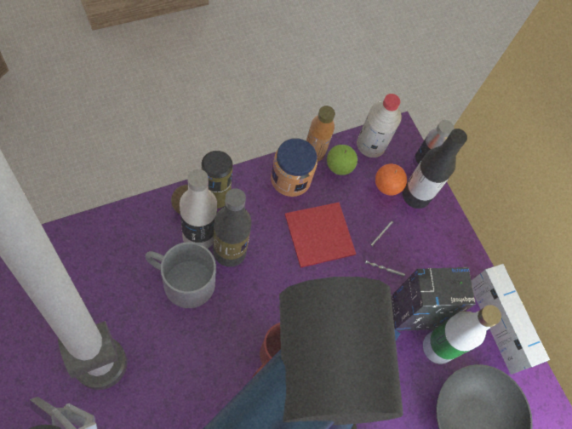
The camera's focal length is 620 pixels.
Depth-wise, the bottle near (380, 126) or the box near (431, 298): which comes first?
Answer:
box
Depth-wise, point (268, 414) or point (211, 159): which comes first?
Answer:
point (268, 414)
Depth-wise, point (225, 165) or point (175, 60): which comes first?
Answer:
point (225, 165)
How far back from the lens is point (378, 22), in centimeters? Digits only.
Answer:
227.7
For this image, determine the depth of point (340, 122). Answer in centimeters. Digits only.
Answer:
208.0
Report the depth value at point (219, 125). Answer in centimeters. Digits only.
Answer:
201.9
